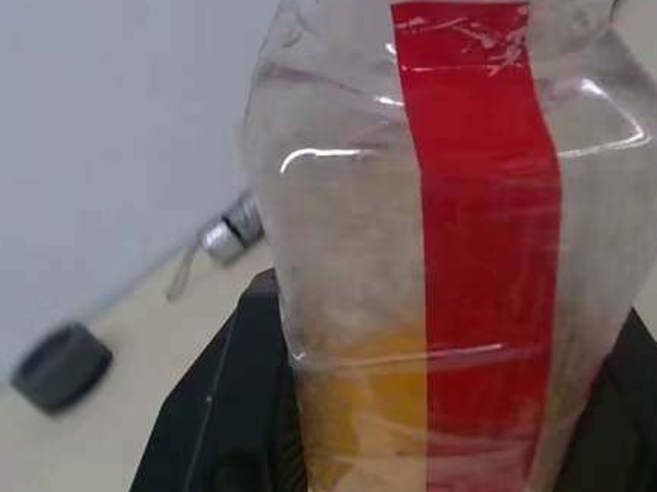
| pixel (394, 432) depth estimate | 0.065 m |
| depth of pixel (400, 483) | 0.069 m |
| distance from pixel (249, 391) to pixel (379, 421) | 0.014 m |
